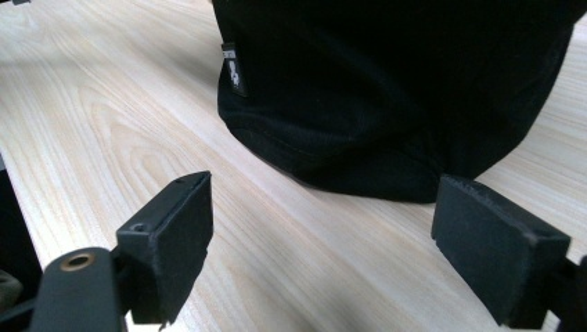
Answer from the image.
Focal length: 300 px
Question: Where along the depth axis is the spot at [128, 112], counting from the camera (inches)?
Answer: 9.2 inches.

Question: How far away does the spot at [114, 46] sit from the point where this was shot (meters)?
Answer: 0.319 meters.

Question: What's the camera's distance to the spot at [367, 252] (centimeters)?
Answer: 13.8 centimeters.

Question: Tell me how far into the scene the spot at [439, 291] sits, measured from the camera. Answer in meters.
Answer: 0.123 meters.

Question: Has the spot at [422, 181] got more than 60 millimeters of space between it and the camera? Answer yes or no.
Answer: Yes.

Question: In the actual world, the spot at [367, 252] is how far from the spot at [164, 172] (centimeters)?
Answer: 12.9 centimeters.

